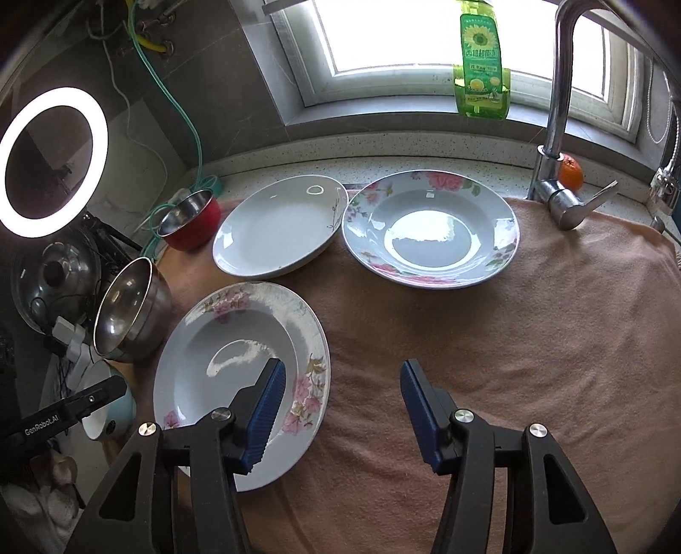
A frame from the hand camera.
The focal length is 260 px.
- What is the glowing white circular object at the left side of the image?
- A ring light
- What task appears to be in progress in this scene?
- The gripper appears to be handling or arranging dishes on a cloth-covered surface.
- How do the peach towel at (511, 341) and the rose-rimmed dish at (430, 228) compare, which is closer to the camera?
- the peach towel
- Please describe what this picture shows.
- The picture shows a two-jawed gripper above a brown cloth on which several plates and metal bowls are placed, with a faucet, a window and a green bottle in the background and a lit ring at the left.
